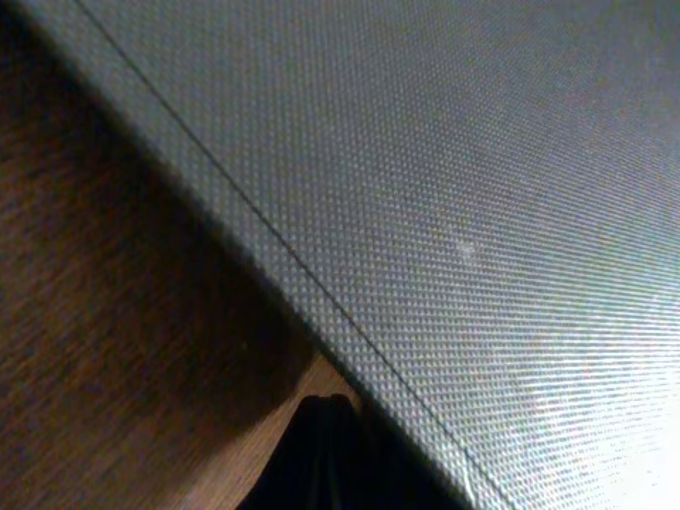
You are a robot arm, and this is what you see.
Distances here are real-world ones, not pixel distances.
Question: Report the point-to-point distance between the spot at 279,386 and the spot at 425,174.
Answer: ~5.9cm

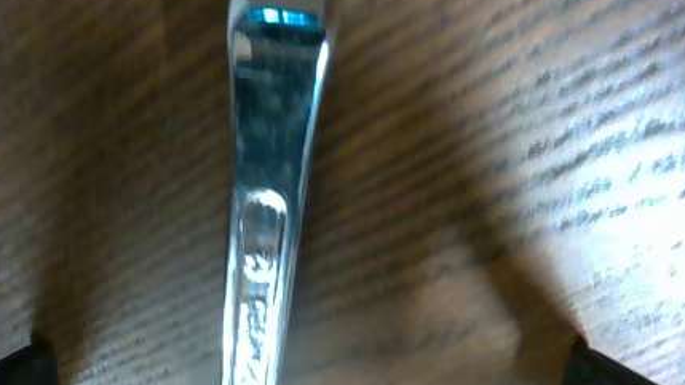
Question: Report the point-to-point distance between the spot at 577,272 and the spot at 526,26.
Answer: ~4.3cm

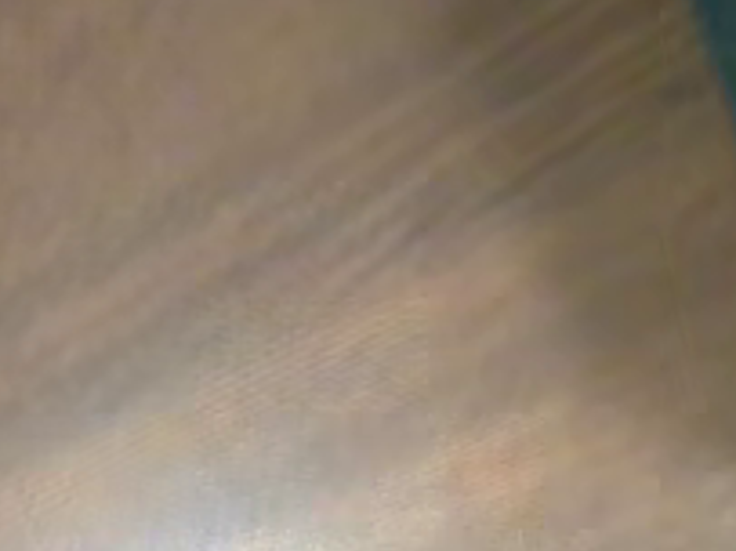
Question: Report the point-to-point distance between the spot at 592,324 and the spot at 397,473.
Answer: ~6.9cm

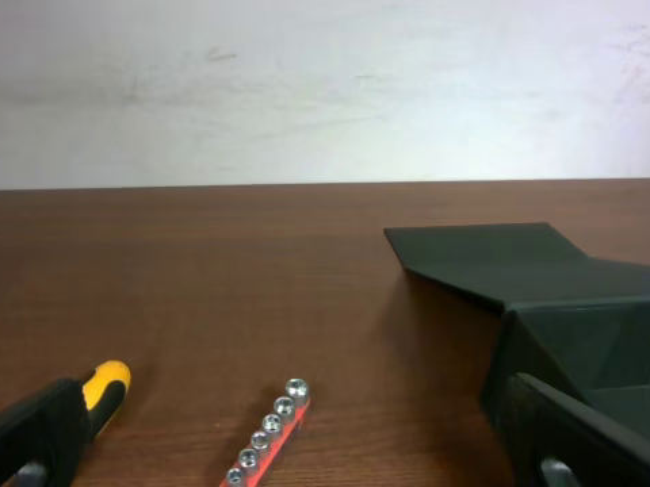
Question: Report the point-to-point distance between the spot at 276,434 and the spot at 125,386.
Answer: ~10.3cm

